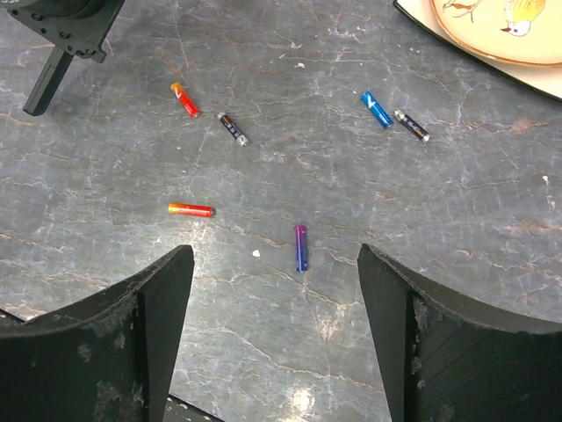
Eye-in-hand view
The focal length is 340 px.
Distance from the fingertips to the orange battery at [174, 208]: 21.1 centimetres.
